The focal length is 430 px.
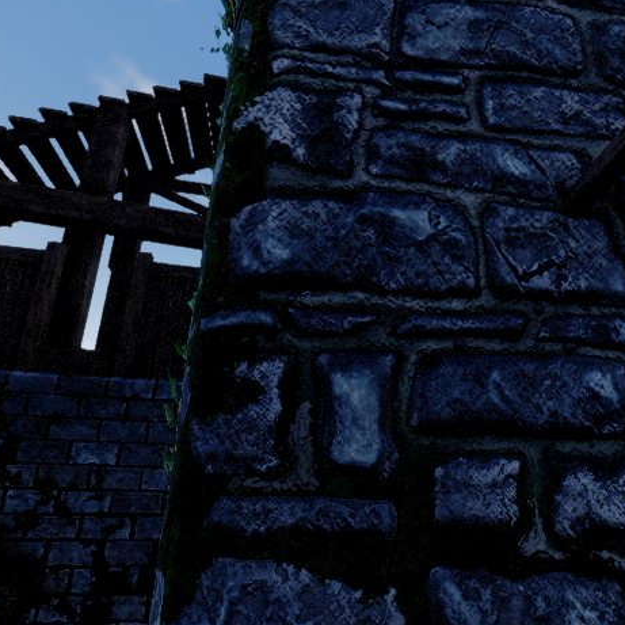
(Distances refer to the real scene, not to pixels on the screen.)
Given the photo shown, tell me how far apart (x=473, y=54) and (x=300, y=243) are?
162cm

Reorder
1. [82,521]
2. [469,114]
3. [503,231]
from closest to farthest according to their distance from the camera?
[503,231]
[469,114]
[82,521]

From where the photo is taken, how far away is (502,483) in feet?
5.47

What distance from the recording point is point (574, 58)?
2.63 m

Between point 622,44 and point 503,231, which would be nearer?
point 503,231

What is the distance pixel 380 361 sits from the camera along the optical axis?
6.12 feet

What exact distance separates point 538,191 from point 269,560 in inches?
85.5

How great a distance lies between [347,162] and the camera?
227cm

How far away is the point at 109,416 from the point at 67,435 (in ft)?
1.09

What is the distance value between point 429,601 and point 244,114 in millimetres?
2464

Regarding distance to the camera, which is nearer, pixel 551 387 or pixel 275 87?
pixel 551 387

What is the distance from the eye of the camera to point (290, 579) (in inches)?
60.2

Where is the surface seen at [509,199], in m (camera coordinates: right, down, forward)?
(1.02, -0.57, 2.22)

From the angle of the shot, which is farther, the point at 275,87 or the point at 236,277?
the point at 275,87

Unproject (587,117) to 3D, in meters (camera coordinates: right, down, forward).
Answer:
(1.58, -1.10, 2.45)

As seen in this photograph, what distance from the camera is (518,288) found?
2.02 metres

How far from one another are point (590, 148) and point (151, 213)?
5243 mm

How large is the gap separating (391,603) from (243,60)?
2.82 metres

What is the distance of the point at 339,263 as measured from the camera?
80.6 inches

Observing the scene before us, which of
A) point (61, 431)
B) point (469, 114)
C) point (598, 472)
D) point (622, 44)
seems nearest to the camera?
point (598, 472)

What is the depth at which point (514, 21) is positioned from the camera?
8.94ft

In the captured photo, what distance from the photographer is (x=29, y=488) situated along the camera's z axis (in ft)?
11.4

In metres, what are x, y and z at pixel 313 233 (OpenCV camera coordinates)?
(0.02, -0.36, 2.11)
